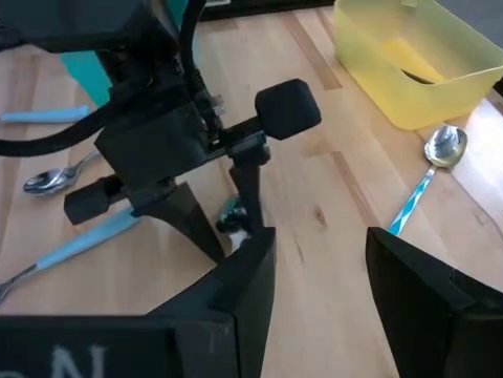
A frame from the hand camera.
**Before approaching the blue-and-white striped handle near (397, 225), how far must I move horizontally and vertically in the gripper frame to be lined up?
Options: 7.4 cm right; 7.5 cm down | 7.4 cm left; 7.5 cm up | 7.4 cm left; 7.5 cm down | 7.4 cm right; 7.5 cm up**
7.4 cm right; 7.5 cm down

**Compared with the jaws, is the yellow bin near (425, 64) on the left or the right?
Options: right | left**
right

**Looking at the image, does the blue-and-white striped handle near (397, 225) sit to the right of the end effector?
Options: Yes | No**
Yes

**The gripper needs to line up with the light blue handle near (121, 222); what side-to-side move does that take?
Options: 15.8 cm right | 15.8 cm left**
15.8 cm left

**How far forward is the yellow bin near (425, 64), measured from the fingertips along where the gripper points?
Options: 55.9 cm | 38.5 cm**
38.5 cm

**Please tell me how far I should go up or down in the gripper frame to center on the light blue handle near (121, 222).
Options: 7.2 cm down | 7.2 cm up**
7.2 cm down

